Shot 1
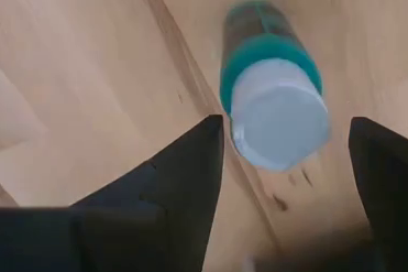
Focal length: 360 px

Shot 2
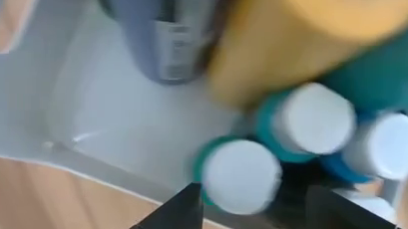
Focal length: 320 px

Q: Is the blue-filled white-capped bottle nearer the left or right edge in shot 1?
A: Right.
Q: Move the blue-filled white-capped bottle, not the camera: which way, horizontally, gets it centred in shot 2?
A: Left.
